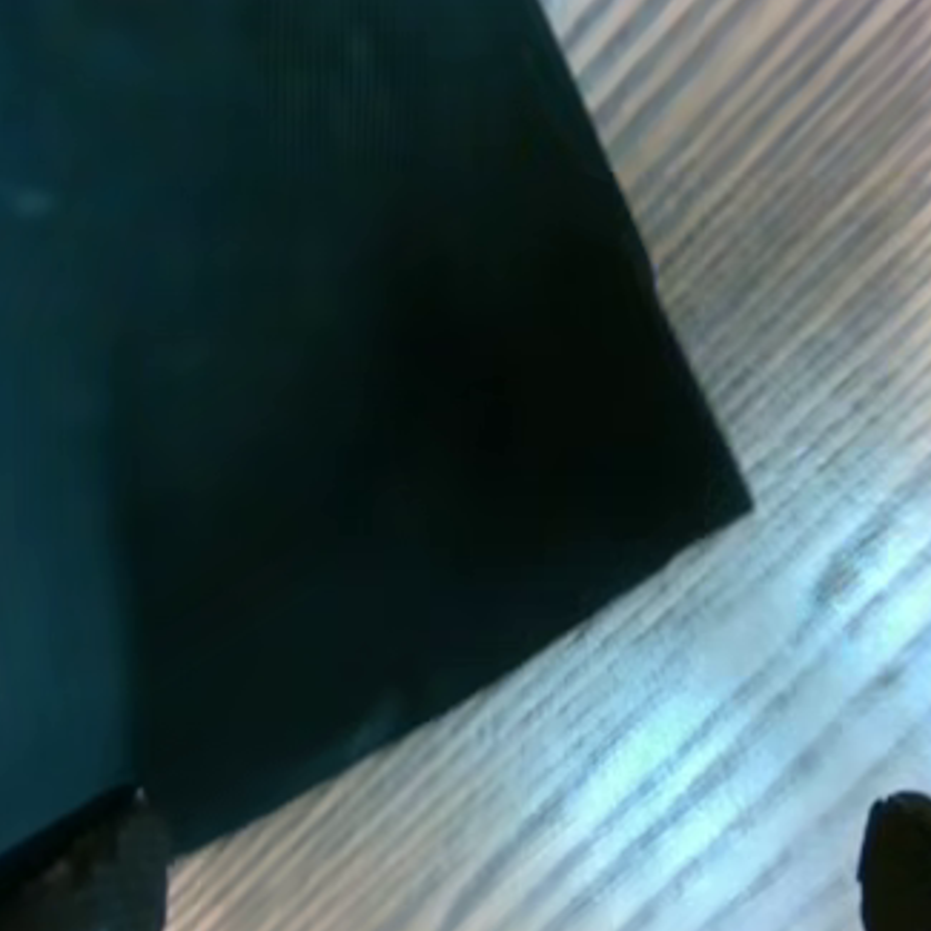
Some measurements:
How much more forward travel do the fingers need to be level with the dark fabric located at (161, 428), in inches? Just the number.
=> 1.9
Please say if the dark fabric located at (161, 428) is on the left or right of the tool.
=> left
